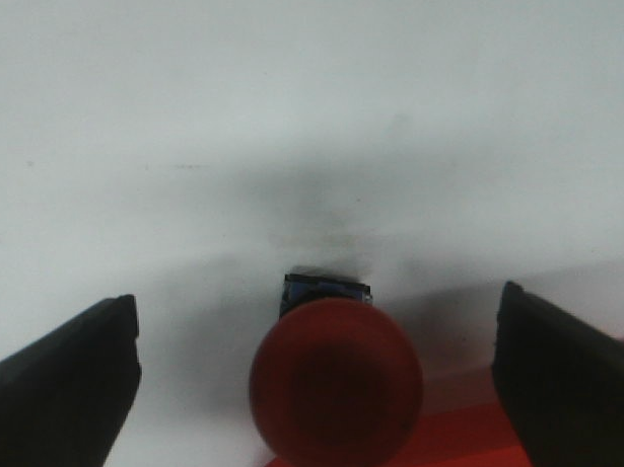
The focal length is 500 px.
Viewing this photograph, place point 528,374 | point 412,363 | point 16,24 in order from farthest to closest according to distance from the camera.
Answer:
point 16,24
point 412,363
point 528,374

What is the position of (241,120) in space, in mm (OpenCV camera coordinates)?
(-26, -42, 184)

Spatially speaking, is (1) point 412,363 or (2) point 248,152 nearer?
(1) point 412,363

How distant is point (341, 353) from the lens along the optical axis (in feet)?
0.361

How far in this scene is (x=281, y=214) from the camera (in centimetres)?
18.5

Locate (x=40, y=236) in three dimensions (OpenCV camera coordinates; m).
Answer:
(-0.096, 0.001, 0.179)

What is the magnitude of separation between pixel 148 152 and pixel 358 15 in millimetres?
94

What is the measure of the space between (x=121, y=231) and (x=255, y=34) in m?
0.088

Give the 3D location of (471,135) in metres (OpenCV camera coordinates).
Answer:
(0.061, -0.038, 0.189)

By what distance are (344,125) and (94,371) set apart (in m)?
0.129

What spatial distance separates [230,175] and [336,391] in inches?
3.90

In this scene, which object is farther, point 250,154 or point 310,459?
point 250,154

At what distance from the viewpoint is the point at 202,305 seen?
0.183 meters

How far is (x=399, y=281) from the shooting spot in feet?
0.611

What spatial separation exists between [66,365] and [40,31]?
0.497ft

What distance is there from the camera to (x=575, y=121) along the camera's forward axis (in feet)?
0.630

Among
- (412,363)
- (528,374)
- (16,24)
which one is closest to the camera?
(528,374)

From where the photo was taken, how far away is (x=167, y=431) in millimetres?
182

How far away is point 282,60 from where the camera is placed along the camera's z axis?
185 mm

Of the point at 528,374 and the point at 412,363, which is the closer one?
the point at 528,374

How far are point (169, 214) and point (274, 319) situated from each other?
5.4 centimetres

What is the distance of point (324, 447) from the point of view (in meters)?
0.108

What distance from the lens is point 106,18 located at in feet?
0.594
